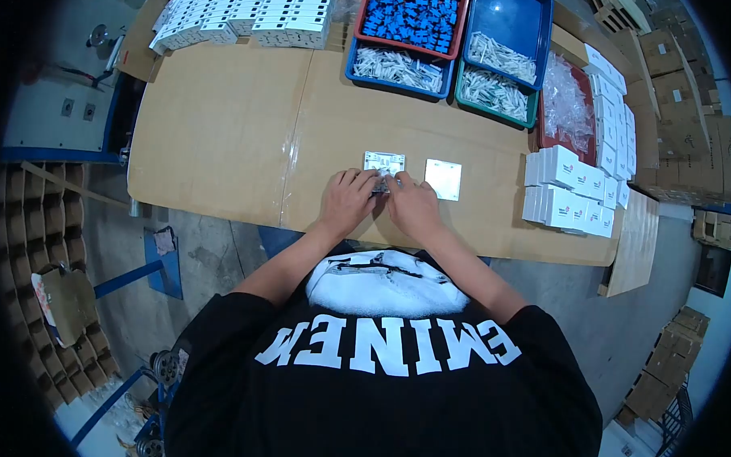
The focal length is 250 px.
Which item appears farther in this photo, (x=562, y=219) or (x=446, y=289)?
(x=562, y=219)

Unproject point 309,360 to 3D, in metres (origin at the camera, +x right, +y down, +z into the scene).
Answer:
(-0.059, 0.135, 0.223)

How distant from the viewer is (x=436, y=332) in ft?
0.893

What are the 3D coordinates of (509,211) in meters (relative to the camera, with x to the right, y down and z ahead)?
(0.372, -0.042, 0.559)

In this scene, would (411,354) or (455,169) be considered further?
(455,169)

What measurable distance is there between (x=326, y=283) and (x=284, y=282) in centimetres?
9.0

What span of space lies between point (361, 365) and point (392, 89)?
0.543 m

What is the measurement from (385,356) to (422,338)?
0.051 meters

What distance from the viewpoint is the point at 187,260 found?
1.266m

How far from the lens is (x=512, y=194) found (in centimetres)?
55.5

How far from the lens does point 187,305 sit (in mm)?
1299

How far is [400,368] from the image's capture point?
0.228 m

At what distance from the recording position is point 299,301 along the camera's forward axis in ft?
1.372

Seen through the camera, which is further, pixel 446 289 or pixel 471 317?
pixel 446 289

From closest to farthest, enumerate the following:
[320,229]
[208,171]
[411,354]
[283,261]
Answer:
[411,354] → [283,261] → [320,229] → [208,171]

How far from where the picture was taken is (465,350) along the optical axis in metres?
0.241

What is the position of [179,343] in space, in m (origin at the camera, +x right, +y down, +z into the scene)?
(-0.591, 0.370, 0.555)

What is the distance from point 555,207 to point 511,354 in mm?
368

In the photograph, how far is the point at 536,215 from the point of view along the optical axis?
490 millimetres

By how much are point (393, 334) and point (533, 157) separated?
554 millimetres

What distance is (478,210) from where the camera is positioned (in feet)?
1.855

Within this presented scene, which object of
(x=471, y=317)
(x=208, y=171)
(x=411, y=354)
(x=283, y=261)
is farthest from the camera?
(x=208, y=171)

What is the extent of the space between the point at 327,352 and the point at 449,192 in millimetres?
437
